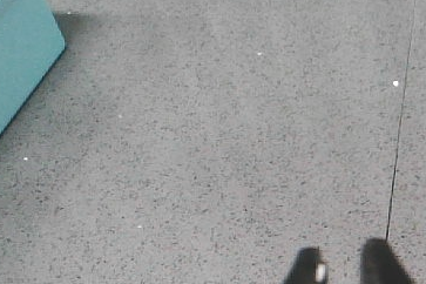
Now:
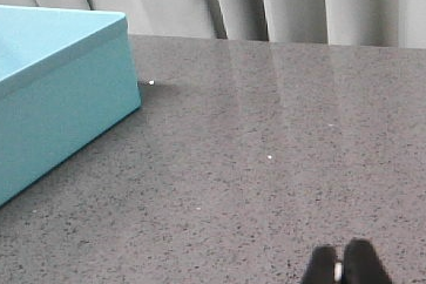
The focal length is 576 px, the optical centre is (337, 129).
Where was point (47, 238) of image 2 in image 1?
[23, 209]
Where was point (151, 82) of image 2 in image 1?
[69, 13]
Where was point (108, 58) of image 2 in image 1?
[25, 13]
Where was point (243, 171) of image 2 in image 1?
[187, 116]
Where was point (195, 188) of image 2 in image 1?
[146, 139]
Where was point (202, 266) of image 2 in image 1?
[171, 221]
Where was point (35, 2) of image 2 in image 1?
out of view
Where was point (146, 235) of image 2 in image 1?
[113, 195]
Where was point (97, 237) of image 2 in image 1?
[70, 202]
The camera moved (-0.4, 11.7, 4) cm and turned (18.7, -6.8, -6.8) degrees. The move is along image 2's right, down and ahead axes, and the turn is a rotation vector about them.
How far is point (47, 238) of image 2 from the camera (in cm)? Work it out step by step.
Match in image 1: (23, 209)
Lens distortion: small
Corrected for the turn = (23, 209) rotated by (-18.7, 6.8, 6.8) degrees = (64, 369)
Shift in y = 369 - 238 = 131 px
Pixels from centre = 369 - 129 = 240 px
Depth = (focal length * move down - pixels from centre * move ahead) / shift = (576 * 11.7 - 240 * 4) / 131 = (6739.2 - 960) / 131 = 5779.2 / 131 = 44.1 cm
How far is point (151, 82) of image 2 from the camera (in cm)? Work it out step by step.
Match in image 1: (69, 13)
Lens distortion: small
Corrected for the turn = (69, 13) rotated by (-18.7, 6.8, 6.8) degrees = (156, 178)
Shift in y = 178 - 82 = 96 px
Pixels from centre = 178 - 129 = 49 px
Depth = (focal length * move down - pixels from centre * move ahead) / shift = (576 * 11.7 - 49 * 4) / 96 = (6739.2 - 196) / 96 = 6543.2 / 96 = 68.2 cm
